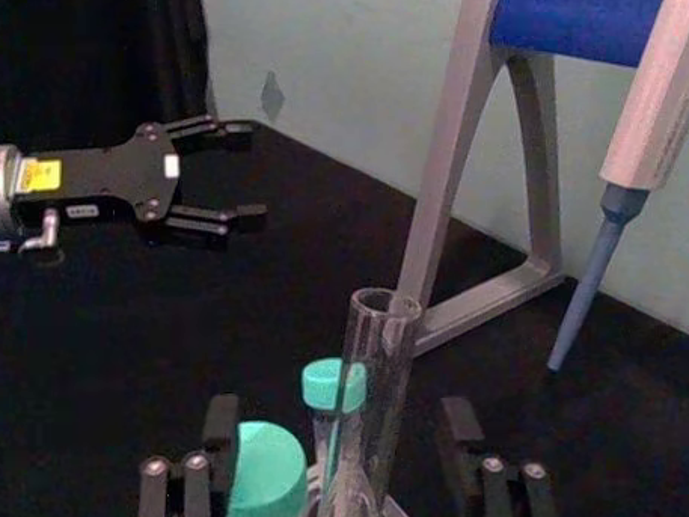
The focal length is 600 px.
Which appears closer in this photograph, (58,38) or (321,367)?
(321,367)

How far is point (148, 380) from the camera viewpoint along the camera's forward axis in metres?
0.392

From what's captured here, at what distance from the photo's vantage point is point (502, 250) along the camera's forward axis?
0.528 meters

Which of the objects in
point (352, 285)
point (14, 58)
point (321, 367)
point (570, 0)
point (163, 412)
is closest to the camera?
point (321, 367)

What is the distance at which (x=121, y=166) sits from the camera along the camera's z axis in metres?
0.360

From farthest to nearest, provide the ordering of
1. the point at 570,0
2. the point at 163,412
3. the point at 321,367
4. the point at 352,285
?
the point at 352,285
the point at 163,412
the point at 570,0
the point at 321,367

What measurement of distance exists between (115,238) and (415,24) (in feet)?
1.154

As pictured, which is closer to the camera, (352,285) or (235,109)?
(352,285)

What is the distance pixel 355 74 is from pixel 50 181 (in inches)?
15.52

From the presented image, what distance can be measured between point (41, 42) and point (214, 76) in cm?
26.3

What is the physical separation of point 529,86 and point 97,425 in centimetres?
33.9

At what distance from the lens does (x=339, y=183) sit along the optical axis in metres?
0.667

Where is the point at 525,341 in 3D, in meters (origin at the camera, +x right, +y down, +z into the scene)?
(0.126, 0.057, 0.424)

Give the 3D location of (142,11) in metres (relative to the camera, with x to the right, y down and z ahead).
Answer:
(-0.309, -0.379, 0.873)

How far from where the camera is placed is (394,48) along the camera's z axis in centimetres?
58.7

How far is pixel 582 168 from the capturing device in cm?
45.2

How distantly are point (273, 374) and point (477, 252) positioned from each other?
0.225 metres

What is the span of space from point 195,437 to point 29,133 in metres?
0.736

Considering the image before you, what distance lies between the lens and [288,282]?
492 millimetres

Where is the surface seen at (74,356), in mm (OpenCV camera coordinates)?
(-191, 69, 412)

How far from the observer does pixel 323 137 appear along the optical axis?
0.747 meters

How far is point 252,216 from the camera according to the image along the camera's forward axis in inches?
13.83
